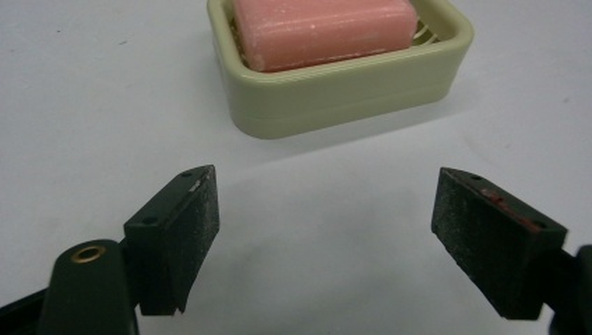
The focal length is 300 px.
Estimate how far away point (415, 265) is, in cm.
11.5
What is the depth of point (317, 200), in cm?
12.9
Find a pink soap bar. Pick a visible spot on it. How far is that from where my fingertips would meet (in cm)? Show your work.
Where the fingertips would meet: at (321, 187), depth ≈ 11.4 cm
Pink soap bar: at (296, 32), depth ≈ 12.4 cm
Forward = object depth - fingertip depth = 12.4 - 11.4 = 1.0 cm
Right of the fingertips ≈ -0.9 cm
Down from the fingertips ≈ -6.3 cm
Straight-line distance = sqrt(forward^2 + right^2 + down^2) = sqrt(1.0^2 + (-0.9)^2 + (-6.3)^2) = 6.4 cm
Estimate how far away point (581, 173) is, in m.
0.140
